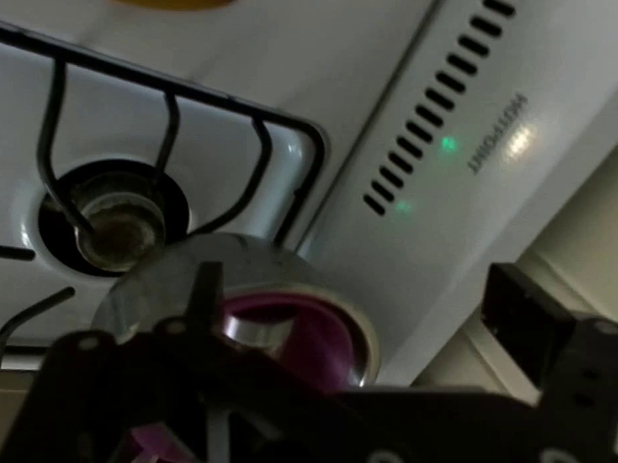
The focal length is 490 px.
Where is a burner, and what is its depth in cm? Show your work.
Position in the image: (134, 212)
Edges: (48, 250), (171, 178)
Size in pixels = sqrt((171 - 48)**2 + (250 - 178)**2) = 143 px
True size ~ 10.1 cm
Distance from the camera = focal length * true size / size in pixels = 490 * 10.1 / 143 = 34.6 cm
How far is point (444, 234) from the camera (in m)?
0.29
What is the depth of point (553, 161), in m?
0.24
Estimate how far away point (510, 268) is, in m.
0.15
